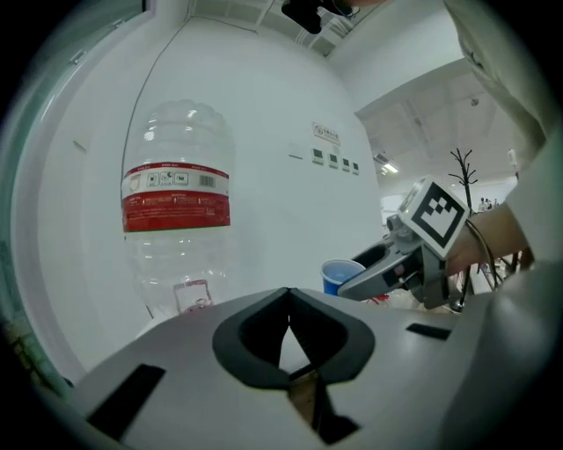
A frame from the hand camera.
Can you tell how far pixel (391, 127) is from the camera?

2.38 m.

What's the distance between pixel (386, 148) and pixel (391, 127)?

1.18 m.

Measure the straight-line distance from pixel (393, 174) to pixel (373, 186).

4.97 m.

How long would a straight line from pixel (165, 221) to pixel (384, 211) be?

6.58 m.

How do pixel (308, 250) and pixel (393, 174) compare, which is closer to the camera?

Pixel (308, 250).

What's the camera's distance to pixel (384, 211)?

4.88 m.

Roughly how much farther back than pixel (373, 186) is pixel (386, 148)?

2.36 m.

